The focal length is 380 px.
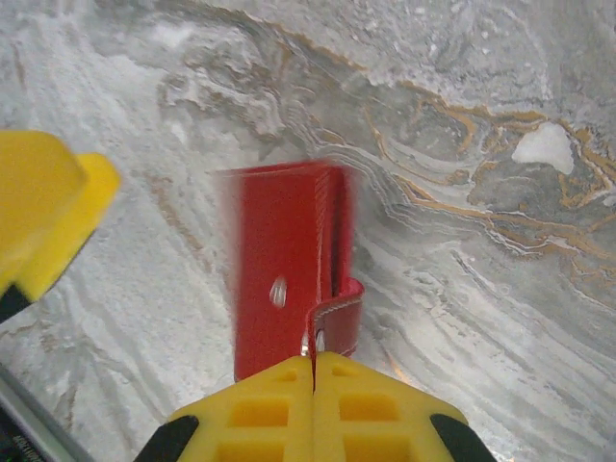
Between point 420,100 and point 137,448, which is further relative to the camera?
point 137,448

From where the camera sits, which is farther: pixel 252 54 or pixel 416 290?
pixel 252 54

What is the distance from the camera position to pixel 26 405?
0.327 m

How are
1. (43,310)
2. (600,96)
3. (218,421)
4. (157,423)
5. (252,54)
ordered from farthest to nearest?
1. (43,310)
2. (157,423)
3. (252,54)
4. (600,96)
5. (218,421)

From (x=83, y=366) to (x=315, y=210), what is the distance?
242 mm

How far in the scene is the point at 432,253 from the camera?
0.545ft

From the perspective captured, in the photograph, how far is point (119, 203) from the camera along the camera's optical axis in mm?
266

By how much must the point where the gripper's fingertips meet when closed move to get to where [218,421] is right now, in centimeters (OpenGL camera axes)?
(-1.6, 0.3, 3.0)

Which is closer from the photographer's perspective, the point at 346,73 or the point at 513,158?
the point at 513,158

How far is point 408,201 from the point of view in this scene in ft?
0.562

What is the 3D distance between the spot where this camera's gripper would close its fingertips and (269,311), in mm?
90

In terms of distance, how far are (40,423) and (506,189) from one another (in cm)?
39.3

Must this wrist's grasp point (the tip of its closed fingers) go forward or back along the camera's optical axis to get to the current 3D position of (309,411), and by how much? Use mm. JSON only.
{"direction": "back", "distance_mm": 28}

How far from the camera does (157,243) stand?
248 mm

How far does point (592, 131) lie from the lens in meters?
0.139

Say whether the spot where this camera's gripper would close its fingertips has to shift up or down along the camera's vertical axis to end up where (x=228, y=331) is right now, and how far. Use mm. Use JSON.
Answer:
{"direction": "down", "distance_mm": 23}

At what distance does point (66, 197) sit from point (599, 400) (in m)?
0.186

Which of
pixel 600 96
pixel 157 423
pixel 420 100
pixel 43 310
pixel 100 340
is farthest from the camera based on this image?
pixel 43 310

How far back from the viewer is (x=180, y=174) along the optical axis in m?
0.238

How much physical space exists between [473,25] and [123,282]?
0.850 ft

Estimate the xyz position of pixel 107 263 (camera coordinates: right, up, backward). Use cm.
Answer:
(-14.8, -2.3, -27.3)

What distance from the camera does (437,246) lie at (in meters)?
0.165

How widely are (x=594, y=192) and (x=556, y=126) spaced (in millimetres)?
28

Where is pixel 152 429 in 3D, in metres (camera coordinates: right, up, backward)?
(-0.106, -0.134, -0.251)

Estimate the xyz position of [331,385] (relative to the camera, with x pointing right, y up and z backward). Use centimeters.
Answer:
(0.4, -3.1, -7.4)

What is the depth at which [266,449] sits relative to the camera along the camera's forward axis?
59mm

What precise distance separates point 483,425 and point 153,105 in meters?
0.260
